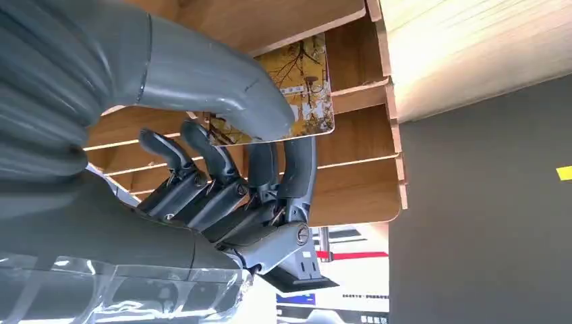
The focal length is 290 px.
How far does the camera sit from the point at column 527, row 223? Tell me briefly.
Looks like 233 millimeters.
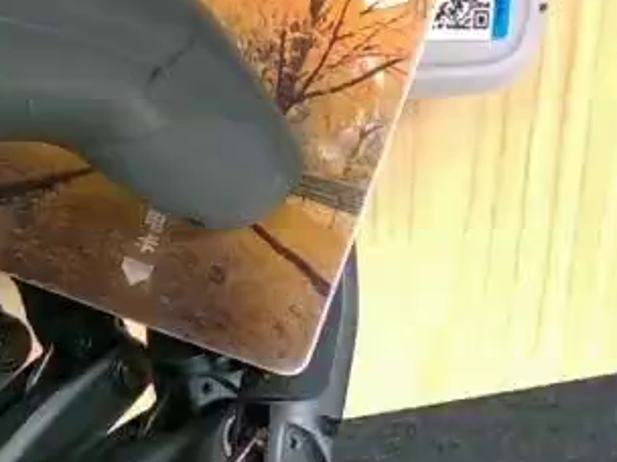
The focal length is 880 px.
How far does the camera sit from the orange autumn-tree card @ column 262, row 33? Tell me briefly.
Looks like 129 millimeters.
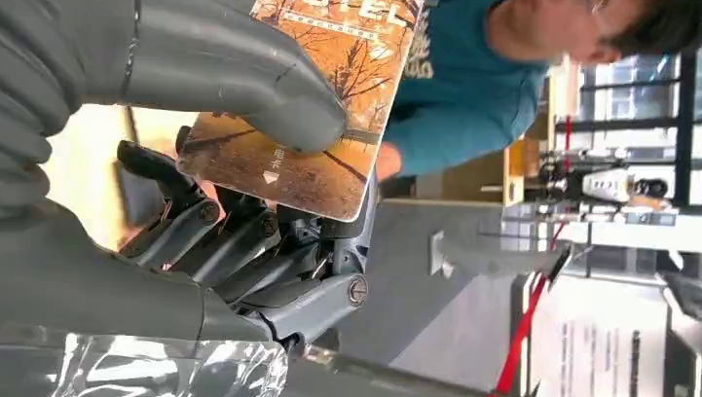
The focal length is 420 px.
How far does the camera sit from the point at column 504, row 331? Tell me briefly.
Looks like 5847 millimeters.
